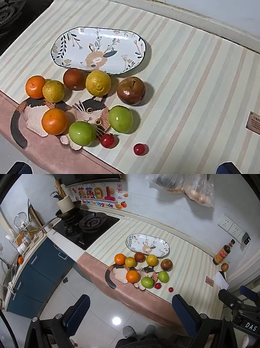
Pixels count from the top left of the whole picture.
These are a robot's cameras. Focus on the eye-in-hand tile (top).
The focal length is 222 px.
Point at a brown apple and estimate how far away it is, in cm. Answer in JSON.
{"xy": [131, 90], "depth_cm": 49.2}
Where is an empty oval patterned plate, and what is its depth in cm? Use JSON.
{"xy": [100, 50], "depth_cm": 62.0}
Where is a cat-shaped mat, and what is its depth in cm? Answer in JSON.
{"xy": [86, 111], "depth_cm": 54.0}
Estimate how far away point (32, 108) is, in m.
0.562
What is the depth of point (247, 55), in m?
0.565
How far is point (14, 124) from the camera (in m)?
0.546
